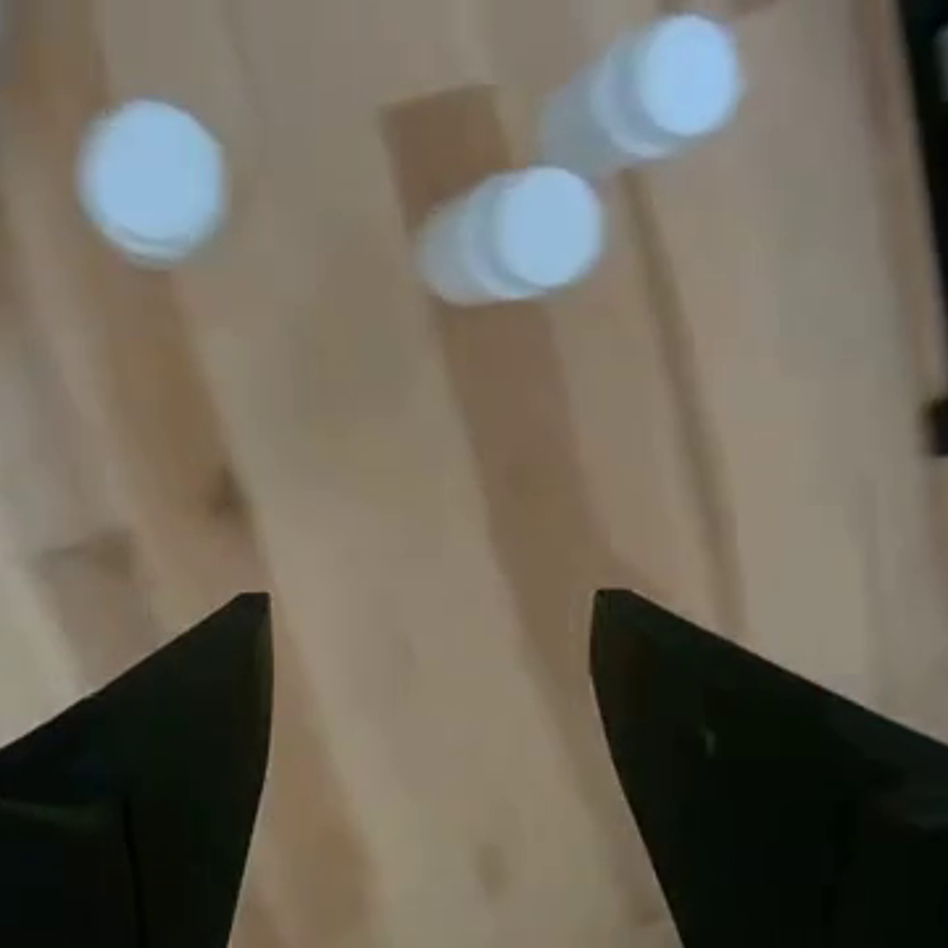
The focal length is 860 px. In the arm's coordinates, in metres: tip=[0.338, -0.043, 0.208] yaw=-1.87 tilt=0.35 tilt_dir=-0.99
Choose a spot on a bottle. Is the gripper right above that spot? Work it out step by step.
Bottle: at (512, 238)
Where the gripper would land: (261, 489)
Gap right in the image ≈ 0.067 m
Gap up in the image ≈ 0.080 m
Image right, in the arm's axes = (cos(yaw), sin(yaw)) = (cos(-1.87), sin(-1.87)) = (-0.295, -0.956)
Image up, in the arm's axes = (-sin(yaw), cos(yaw)) = (0.956, -0.295)
Move = gap right · image right + gap up · image up = 0.067 · (-0.295, -0.956) + 0.080 · (0.956, -0.295) = (0.057, -0.088) m
Target = tip + move = (0.338, -0.043) + (0.057, -0.088) = (0.395, -0.131) m
Length of the move = √(0.057² + (-0.088)²) = 0.105 m
Lined up (within 0.02 m)? 0.105 ≥ 0.02, so no
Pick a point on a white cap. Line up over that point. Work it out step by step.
White cap: at (151, 161)
Where the gripper would land: (261, 489)
Gap right in the image ≈ -0.037 m
Gap up in the image ≈ 0.095 m
Image right, in the arm's axes = (cos(yaw), sin(yaw)) = (cos(-1.87), sin(-1.87)) = (-0.295, -0.956)
Image up, in the arm's axes = (-sin(yaw), cos(yaw)) = (0.956, -0.295)
Move = gap right · image right + gap up · image up = -0.037 · (-0.295, -0.956) + 0.095 · (0.956, -0.295) = (0.102, 0.007) m
Target = tip + move = (0.338, -0.043) + (0.102, 0.007) = (0.440, -0.036) m
Length of the move = √(0.102² + 0.007²) = 0.102 m
Lined up already (within 0.02 m)? 0.102 ≥ 0.02, so no
